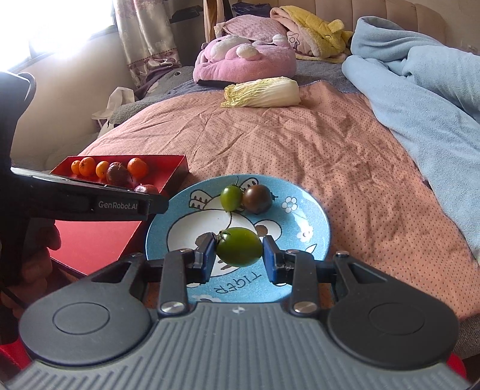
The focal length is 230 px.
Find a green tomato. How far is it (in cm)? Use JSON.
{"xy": [239, 247], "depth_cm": 13.2}
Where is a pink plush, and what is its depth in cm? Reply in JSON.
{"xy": [229, 58], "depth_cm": 64.5}
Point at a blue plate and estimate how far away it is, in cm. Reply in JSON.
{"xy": [295, 221], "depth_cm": 26.7}
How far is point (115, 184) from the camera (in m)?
0.344
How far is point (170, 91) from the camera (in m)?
0.860
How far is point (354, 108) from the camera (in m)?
0.453
